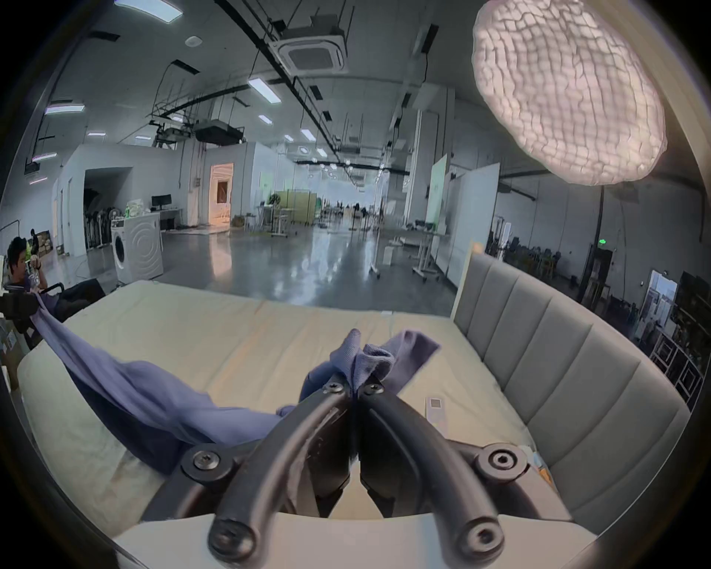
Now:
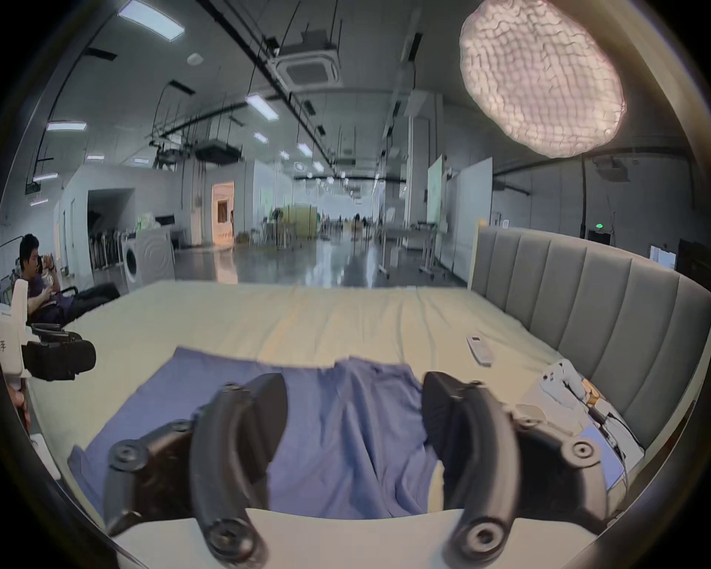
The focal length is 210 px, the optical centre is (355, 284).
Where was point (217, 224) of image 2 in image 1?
[215, 204]
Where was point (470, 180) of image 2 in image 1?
[474, 184]
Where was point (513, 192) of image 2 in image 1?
[518, 196]
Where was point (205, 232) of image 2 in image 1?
[202, 212]
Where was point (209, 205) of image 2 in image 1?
[207, 186]
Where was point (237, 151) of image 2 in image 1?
[239, 132]
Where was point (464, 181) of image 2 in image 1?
[467, 184]
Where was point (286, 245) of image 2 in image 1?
[280, 231]
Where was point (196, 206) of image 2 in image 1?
[194, 187]
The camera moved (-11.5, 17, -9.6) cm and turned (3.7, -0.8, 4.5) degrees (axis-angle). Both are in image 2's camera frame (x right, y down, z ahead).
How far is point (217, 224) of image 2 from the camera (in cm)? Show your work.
In image 1: (215, 204)
Lens distortion: too large to triangulate
Depth ≈ 633.1 cm
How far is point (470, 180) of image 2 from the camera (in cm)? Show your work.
In image 1: (474, 184)
Lens distortion: too large to triangulate
Depth ≈ 261.7 cm
